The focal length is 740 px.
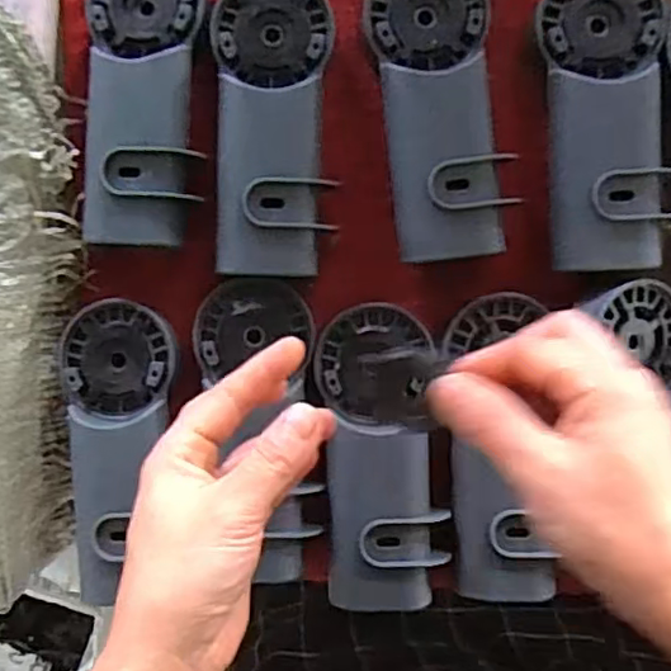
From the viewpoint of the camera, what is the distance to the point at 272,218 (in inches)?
15.38

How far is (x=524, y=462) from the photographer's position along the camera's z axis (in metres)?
0.28

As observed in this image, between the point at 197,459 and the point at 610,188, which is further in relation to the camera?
the point at 610,188

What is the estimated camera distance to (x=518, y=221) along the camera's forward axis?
1.391 feet

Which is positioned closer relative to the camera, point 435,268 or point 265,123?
point 265,123

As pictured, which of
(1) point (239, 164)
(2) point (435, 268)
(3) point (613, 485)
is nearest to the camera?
(3) point (613, 485)

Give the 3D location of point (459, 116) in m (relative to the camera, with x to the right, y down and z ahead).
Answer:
(0.063, -0.113, 0.390)

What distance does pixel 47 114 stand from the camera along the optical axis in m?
0.39

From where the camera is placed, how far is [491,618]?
0.54m

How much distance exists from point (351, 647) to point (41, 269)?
322 mm

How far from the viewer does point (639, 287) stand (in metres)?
0.41

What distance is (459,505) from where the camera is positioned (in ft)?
1.34

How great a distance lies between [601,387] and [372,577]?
0.18 meters

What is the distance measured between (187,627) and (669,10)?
38.6cm

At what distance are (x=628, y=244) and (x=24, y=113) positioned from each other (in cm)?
32.6

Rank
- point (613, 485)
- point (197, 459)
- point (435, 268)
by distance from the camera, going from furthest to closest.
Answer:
point (435, 268) > point (197, 459) > point (613, 485)

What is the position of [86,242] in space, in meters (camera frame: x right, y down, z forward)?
(-0.136, -0.051, 0.396)

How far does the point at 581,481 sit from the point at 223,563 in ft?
0.43

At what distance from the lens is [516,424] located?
0.934 feet

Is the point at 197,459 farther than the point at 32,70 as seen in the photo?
No

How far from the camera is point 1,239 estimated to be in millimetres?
390

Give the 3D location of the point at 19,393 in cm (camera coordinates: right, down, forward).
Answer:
(-17.6, 3.3, 40.0)

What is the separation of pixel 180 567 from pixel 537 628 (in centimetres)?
33.7
